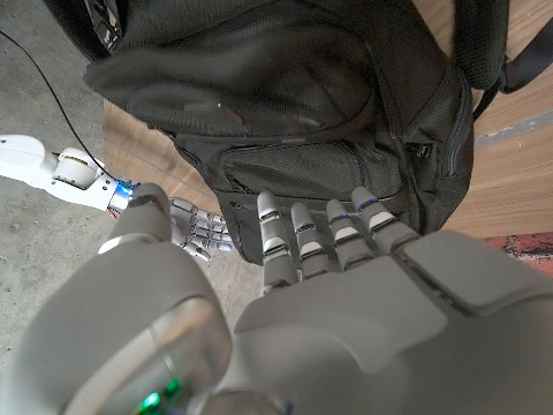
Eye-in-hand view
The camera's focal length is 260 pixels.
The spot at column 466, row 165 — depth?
26.8 centimeters.
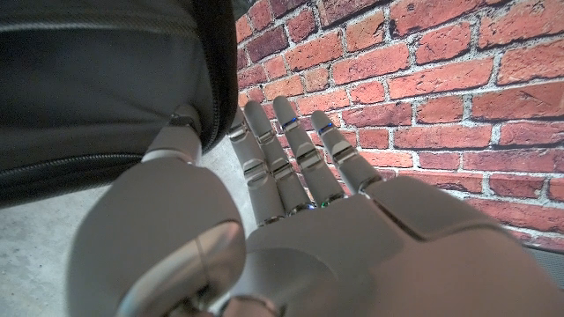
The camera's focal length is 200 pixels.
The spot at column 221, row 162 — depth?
115.4 centimeters.
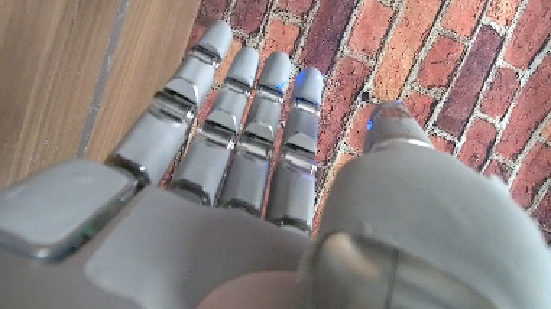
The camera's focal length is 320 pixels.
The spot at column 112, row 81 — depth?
33.1 centimeters.
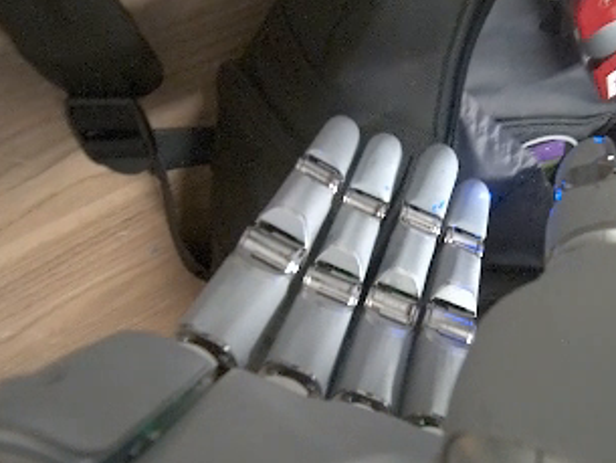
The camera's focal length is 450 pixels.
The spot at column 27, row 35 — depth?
21.9 centimeters.
